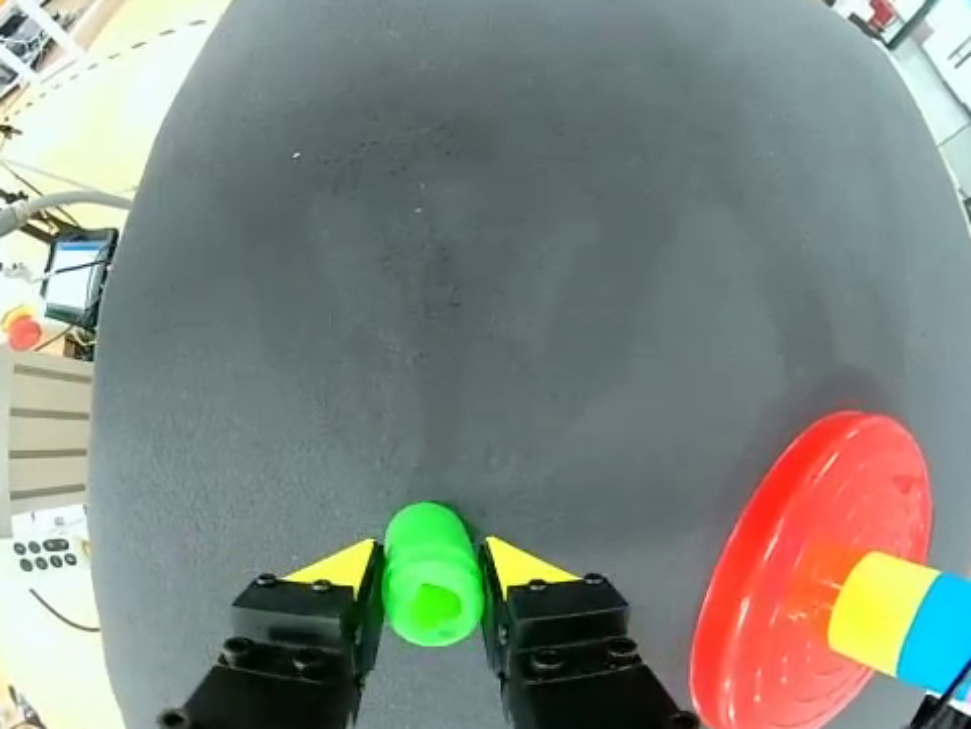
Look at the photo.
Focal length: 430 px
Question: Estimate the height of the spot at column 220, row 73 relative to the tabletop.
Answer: Its height is 0 millimetres.

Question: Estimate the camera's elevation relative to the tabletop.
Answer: It's 136 millimetres up.

